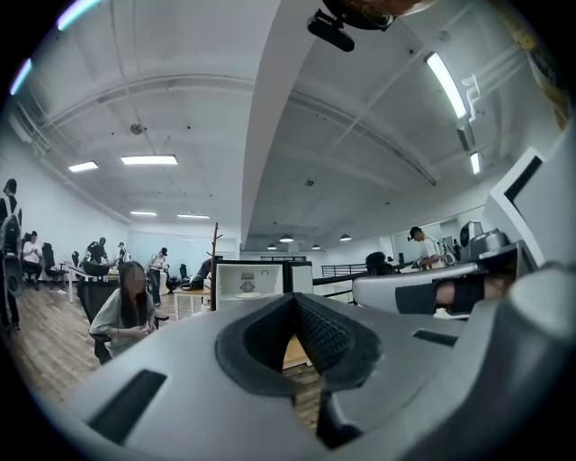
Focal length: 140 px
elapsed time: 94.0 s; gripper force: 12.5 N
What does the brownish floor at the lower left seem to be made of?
It seems to be made of wood or wood-look planks.
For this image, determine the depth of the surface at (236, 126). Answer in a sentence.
The camera sees the surface at (236, 126) at a depth of 2.06 m.
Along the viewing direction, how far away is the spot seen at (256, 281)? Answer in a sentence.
The camera depth at the spot seen at (256, 281) is 0.90 m.
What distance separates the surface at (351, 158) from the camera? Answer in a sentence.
The surface at (351, 158) appears at a camera distance of 2.75 m.
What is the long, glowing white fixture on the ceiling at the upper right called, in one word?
Light
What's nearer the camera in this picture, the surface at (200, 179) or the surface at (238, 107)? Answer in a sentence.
Of the surface at (200, 179) and the surface at (238, 107), the one in front from the camera's view is the surface at (238, 107).
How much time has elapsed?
94.0 s
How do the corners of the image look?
Dark, with a rounded fisheye vignette
